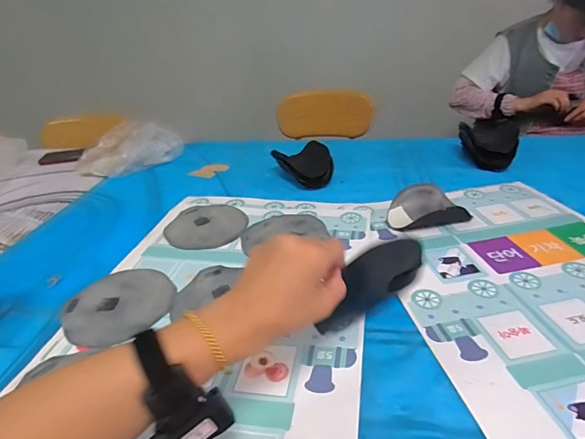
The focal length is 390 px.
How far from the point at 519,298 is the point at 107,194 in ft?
2.82

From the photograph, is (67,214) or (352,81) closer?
(67,214)

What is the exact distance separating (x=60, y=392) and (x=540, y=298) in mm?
547

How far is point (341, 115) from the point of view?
1.50 metres

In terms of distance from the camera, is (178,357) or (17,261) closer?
(178,357)

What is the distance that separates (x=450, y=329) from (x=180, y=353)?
0.34 m

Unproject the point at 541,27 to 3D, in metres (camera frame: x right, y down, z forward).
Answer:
(0.825, -0.633, 1.278)

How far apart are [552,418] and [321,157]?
65.4cm

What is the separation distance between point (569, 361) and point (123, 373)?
1.487 feet

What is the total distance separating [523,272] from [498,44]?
1.09 m

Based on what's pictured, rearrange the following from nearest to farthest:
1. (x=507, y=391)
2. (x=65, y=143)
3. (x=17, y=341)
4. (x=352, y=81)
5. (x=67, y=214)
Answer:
(x=507, y=391) < (x=17, y=341) < (x=67, y=214) < (x=65, y=143) < (x=352, y=81)

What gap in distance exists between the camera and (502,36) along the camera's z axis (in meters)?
1.33

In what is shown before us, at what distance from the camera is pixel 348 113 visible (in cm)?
149.5

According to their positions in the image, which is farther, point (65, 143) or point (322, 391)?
point (65, 143)

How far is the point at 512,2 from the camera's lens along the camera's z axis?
1550 millimetres

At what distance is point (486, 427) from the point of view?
0.37 m

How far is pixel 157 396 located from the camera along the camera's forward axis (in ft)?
0.91

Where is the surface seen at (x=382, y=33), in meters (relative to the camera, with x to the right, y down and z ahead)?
(0.388, -0.796, 1.674)

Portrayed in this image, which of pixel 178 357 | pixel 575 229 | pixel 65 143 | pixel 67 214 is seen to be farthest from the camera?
pixel 65 143

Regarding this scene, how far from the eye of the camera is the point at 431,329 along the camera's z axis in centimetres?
48.1

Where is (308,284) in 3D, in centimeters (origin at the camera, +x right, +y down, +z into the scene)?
(1.4, 5.5, 32.7)

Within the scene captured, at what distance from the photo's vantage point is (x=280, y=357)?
0.46m

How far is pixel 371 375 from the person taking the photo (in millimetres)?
426
